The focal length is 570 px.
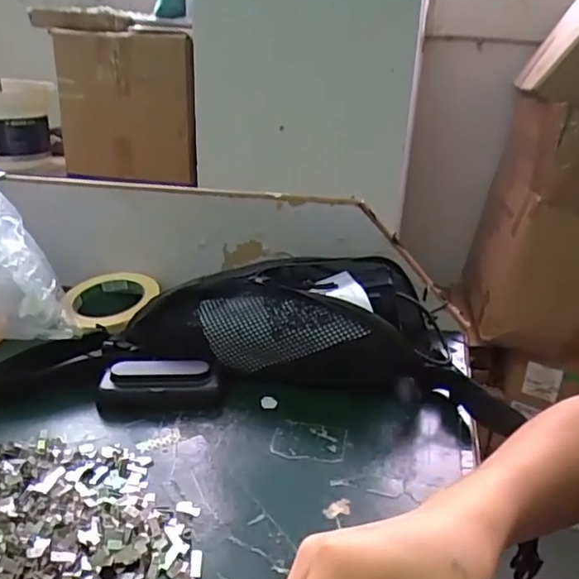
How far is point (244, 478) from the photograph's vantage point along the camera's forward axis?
39.5cm

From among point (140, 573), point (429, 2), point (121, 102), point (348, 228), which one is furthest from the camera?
point (429, 2)

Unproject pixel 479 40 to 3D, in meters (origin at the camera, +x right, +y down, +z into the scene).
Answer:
(0.630, -0.828, 1.911)

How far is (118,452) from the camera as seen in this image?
0.412 m

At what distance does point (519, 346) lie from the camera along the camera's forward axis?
1385 millimetres

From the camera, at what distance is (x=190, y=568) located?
324 mm

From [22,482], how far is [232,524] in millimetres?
146

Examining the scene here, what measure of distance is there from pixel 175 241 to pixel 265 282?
17.5 cm

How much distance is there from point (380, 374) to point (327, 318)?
70 millimetres

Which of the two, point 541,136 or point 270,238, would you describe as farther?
point 541,136

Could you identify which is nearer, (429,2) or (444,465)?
(444,465)

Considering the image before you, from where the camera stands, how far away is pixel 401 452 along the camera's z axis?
16.90 inches

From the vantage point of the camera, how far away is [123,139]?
1.462m

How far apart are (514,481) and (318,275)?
0.958ft

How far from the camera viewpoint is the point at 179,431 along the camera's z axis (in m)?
0.444

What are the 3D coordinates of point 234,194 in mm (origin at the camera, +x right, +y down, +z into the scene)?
(-60, -102, 615)

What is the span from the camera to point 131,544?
0.328 m

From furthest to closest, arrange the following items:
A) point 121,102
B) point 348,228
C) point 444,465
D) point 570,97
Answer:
1. point 121,102
2. point 570,97
3. point 348,228
4. point 444,465

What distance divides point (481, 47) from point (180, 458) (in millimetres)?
1875

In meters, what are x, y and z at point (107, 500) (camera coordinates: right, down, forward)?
(-0.118, 0.137, 0.364)

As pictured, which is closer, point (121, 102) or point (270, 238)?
point (270, 238)

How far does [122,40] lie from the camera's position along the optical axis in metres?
1.381
